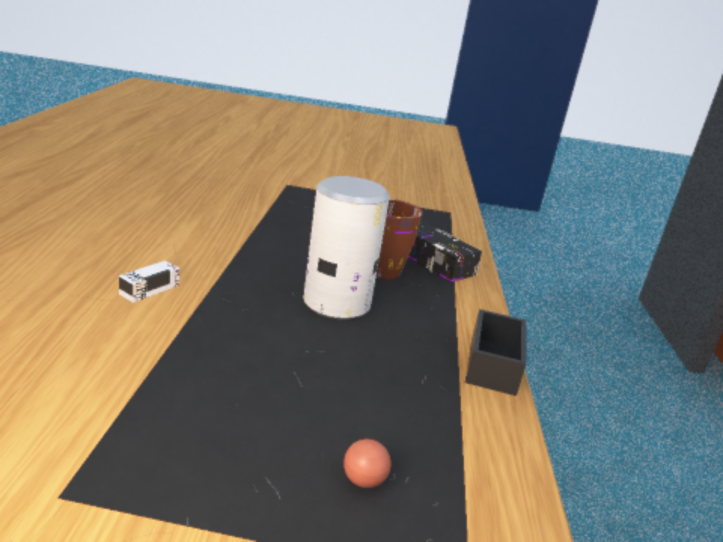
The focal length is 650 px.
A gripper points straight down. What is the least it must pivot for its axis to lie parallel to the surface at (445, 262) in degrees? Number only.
1

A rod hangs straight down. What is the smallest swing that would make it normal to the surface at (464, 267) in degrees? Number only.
90

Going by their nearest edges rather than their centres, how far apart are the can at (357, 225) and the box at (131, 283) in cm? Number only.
12.2

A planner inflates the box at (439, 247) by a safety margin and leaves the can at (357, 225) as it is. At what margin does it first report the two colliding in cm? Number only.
11.7

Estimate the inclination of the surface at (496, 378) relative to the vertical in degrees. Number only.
0

